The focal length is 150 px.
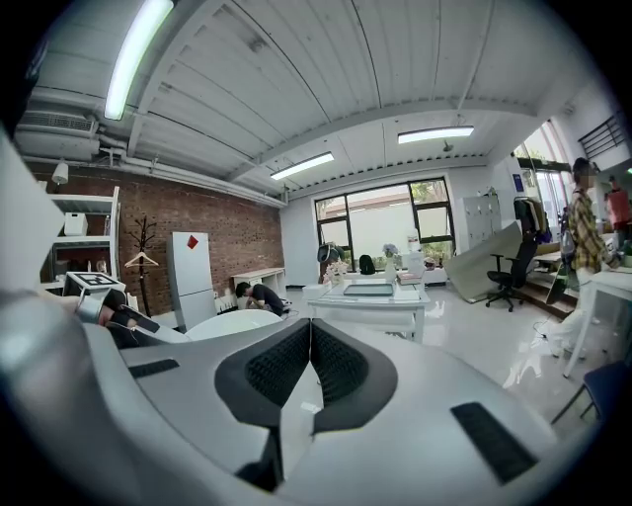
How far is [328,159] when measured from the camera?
219.5 cm

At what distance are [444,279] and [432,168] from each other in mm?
2563

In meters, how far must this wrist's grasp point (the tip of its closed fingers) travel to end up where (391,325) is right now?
1.00

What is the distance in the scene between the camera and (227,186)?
104.74 inches

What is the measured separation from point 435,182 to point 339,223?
2820mm

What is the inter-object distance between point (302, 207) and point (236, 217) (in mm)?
1922

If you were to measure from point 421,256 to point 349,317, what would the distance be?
2563 mm

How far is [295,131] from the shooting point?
76.51 inches

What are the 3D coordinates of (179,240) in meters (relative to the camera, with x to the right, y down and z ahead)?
(-1.814, -0.108, 1.619)

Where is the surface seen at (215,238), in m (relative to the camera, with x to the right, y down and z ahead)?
(-1.972, -0.202, 2.708)

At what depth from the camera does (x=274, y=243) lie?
14.251 ft

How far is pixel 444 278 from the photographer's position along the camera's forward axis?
8.768 ft

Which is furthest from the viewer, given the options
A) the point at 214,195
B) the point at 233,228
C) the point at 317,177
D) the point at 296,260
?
the point at 296,260

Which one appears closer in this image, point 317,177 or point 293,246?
point 317,177

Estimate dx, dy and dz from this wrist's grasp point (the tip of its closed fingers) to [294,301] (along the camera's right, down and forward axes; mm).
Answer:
(-405, 1144, 3114)

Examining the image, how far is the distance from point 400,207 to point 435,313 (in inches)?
104.10

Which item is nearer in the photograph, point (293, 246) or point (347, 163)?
point (347, 163)

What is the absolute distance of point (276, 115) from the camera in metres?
1.57

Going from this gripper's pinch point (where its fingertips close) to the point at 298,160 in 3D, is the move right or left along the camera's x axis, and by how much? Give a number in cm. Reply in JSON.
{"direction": "left", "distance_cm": 28.2}

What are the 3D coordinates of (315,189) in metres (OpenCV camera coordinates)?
(0.067, -1.661, 3.997)

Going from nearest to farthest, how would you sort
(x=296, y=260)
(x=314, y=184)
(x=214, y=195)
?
(x=214, y=195) → (x=314, y=184) → (x=296, y=260)

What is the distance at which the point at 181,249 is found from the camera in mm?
1636

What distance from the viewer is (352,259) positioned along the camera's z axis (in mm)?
3997

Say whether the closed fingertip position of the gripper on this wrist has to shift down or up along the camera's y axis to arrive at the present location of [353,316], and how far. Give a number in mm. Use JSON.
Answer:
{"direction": "down", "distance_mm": 465}

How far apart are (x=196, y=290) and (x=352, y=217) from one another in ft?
12.49

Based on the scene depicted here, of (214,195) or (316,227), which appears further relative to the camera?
(316,227)

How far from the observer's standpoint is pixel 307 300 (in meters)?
1.02
